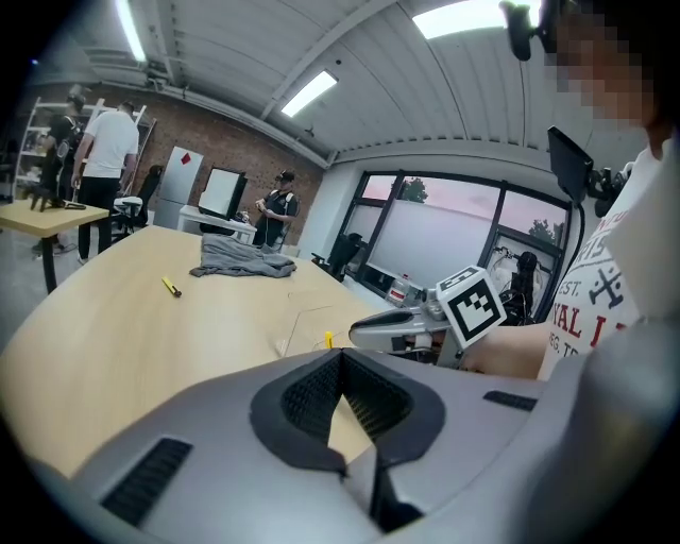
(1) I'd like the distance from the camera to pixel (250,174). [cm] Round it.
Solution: Roughly 284 cm.
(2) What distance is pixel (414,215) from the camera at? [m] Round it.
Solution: I'd say 2.41 m.
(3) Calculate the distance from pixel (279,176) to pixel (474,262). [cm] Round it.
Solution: It's about 264 cm.
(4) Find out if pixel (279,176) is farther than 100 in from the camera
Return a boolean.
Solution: False
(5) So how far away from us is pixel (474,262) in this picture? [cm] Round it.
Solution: Around 171 cm.
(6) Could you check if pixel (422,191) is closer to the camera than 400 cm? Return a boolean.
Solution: True
